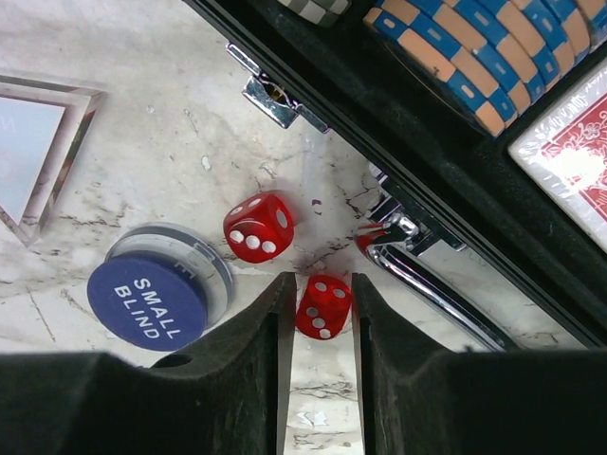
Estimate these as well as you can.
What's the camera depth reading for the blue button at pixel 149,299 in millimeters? The camera sees the blue button at pixel 149,299 at a depth of 165 mm.
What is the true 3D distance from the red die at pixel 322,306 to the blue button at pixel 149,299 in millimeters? The actual distance between the red die at pixel 322,306 and the blue button at pixel 149,299 is close to 68 mm.
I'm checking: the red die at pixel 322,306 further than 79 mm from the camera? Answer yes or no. yes
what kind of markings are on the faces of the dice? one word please dots
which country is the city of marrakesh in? it's in morocco
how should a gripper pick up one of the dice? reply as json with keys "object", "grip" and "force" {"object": "die", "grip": "pinch it by two opposite sides", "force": "gentle but firm"}
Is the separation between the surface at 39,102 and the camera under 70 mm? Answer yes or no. no
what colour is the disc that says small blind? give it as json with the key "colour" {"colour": "blue"}
